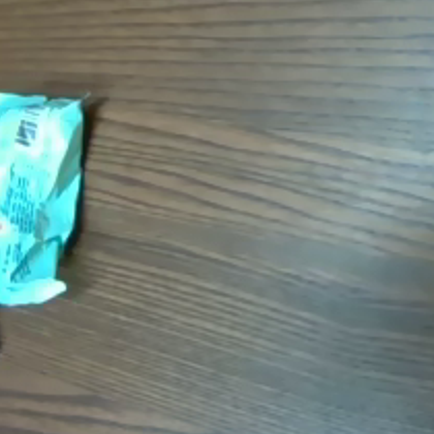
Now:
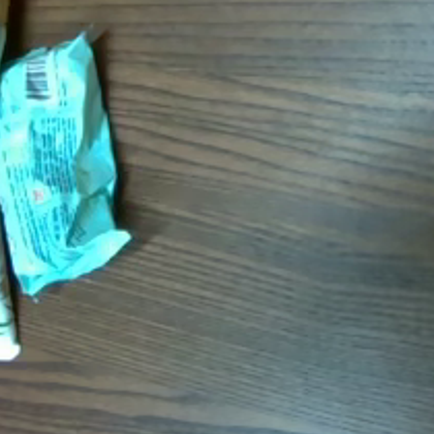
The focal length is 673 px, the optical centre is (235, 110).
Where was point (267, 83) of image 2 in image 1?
[301, 137]
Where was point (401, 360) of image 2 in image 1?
[420, 405]
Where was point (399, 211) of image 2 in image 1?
[421, 261]
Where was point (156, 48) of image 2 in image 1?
[198, 101]
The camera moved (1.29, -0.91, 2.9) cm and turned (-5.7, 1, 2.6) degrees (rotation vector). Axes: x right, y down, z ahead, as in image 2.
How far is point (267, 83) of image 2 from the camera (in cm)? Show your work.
Same point in image 1: (301, 137)
Lens distortion: small
Corrected for the turn = (301, 137) rotated by (5.7, -1, -2.6) degrees = (289, 67)
Disparity in x = 289 − 267 = 22 px
Pixels from centre = 289 − 235 = 54 px
Depth = (focal length × move right − pixels from centre × move ahead) / disparity = (673 × 1.29 − 54 × 2.9) / 22 = (868.17 − 156.6) / 22 = 711.57 / 22 = 32.3 cm
